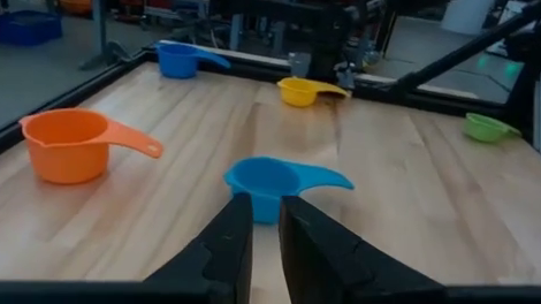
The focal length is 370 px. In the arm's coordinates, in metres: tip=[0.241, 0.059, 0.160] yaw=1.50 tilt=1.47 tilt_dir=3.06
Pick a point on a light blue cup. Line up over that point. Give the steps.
Light blue cup: pixel (265, 177)
Going straight down, the gripper lands: below the picture
Offset right in the picture ≈ 0.035 m
Offset up in the picture ≈ 0.253 m
Picture right, in the arm's axes = (cos(yaw), sin(yaw)) = (cos(1.50), sin(1.50)) = (0.071, 0.997)
Picture up, in the arm's axes = (-sin(yaw), cos(yaw)) = (-0.997, 0.071)
Move = offset right × picture right + offset up × picture up = 0.035 × (0.071, 0.997) + 0.253 × (-0.997, 0.071) = (-0.250, 0.053) m
Goal = tip + move = (0.241, 0.059) + (-0.250, 0.053) = (-0.009, 0.112) m
Length of the move = √((-0.250)² + 0.053²) = 0.256 m
Already lined up (within 0.02 m)? 0.256 ≥ 0.02, so no
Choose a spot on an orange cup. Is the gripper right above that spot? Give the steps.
Orange cup: pixel (70, 152)
Going straight down, the gripper lands: below the picture
Offset right in the picture ≈ -0.161 m
Offset up in the picture ≈ 0.235 m
Picture right, in the arm's axes = (cos(yaw), sin(yaw)) = (cos(1.50), sin(1.50)) = (0.071, 0.997)
Picture up, in the arm's axes = (-sin(yaw), cos(yaw)) = (-0.997, 0.071)
Move = offset right × picture right + offset up × picture up = -0.161 × (0.071, 0.997) + 0.235 × (-0.997, 0.071) = (-0.246, -0.144) m
Goal = tip + move = (0.241, 0.059) + (-0.246, -0.144) = (-0.005, -0.085) m
Length of the move = √((-0.246)² + (-0.144)²) = 0.285 m
Lined up (within 0.02 m)? 0.285 ≥ 0.02, so no
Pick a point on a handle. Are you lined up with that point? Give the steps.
Handle: pixel (122, 135)
Going straight down, the gripper lands: below the picture
Offset right in the picture ≈ -0.118 m
Offset up in the picture ≈ 0.265 m
Picture right, in the arm's axes = (cos(yaw), sin(yaw)) = (cos(1.50), sin(1.50)) = (0.071, 0.997)
Picture up, in the arm's axes = (-sin(yaw), cos(yaw)) = (-0.997, 0.071)
Move = offset right × picture right + offset up × picture up = -0.118 × (0.071, 0.997) + 0.265 × (-0.997, 0.071) = (-0.273, -0.099) m
Goal = tip + move = (0.241, 0.059) + (-0.273, -0.099) = (-0.032, -0.040) m
Length of the move = √((-0.273)² + (-0.099)²) = 0.290 m
Lined up (within 0.02 m)? 0.290 ≥ 0.02, so no
